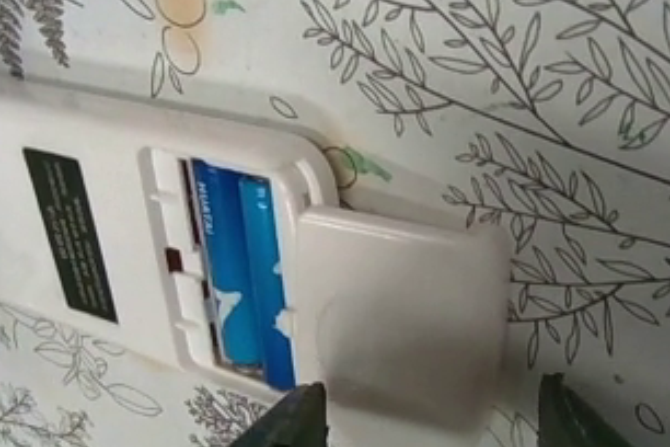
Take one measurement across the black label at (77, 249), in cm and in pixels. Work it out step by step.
Physical span ~ 3.6 cm
Opposite edges: (50, 154), (96, 316)
Span in pixels = sqrt((96 - 50)**2 + (316 - 154)**2) = 168 px
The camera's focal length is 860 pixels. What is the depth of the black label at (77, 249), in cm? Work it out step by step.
Depth = focal length * physical span / span in pixels = 860 * 3.6 / 168 = 18.4 cm
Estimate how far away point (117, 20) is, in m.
0.167
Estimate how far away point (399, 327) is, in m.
0.146
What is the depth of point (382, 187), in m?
0.151
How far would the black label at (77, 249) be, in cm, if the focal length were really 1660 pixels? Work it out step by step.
Depth = focal length * physical span / span in pixels = 1660 * 3.6 / 168 = 35.6 cm
